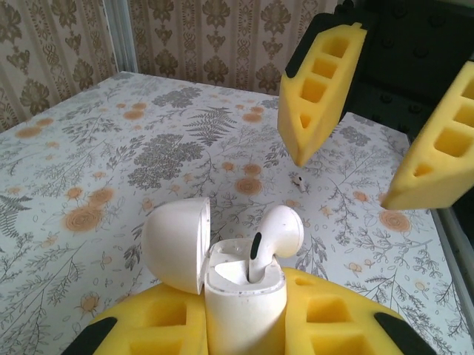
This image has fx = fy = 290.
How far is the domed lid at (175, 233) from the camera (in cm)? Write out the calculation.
Real span ≈ 2.2 cm
Endpoints: (175, 201), (175, 288)
Apparent span = 288 - 201 = 87 px
Distance from the camera = focal length · real span / apparent span = 290 · 2.2 / 87 = 7.3 cm
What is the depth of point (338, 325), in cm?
5.8
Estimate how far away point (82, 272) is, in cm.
29.8
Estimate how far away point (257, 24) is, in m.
0.658
